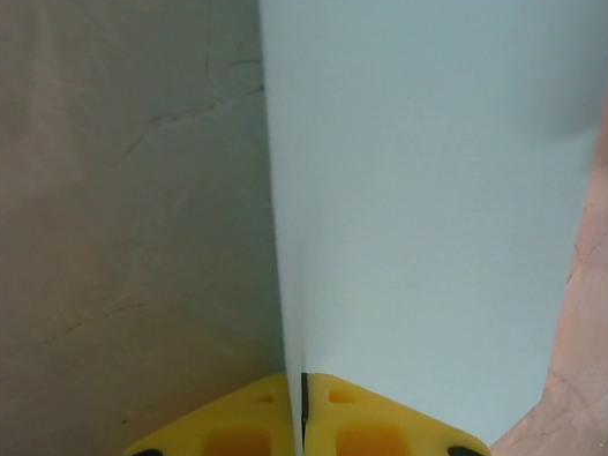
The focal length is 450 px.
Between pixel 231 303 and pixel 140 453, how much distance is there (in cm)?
2.9

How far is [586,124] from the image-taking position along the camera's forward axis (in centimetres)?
16.6

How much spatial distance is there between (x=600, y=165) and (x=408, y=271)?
0.398 feet

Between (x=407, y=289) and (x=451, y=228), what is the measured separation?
0.02m

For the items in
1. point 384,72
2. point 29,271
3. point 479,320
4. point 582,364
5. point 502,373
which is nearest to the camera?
point 29,271

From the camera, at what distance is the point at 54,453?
6.8 cm

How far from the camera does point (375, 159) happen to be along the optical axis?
98 millimetres

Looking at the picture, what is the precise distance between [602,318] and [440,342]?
0.538ft

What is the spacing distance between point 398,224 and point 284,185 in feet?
0.12

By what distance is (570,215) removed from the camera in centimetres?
17.8

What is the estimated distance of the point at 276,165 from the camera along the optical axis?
0.268ft

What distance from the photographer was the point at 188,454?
6.1cm

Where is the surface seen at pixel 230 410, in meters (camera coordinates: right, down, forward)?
(-0.012, 0.030, 0.073)

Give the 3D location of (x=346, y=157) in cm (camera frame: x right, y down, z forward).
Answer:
(0.9, -1.4, 9.3)

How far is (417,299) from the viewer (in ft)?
0.41

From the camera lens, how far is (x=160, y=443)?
0.208ft

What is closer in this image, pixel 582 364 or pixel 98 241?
pixel 98 241

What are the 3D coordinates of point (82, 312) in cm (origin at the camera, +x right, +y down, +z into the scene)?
(-3.2, 1.2, 6.6)

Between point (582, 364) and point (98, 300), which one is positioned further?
point (582, 364)

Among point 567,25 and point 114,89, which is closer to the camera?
point 114,89

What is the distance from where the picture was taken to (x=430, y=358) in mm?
137

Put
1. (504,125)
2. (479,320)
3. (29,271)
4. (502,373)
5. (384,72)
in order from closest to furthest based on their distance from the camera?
(29,271) → (384,72) → (504,125) → (479,320) → (502,373)

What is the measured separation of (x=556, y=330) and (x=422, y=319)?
0.11m
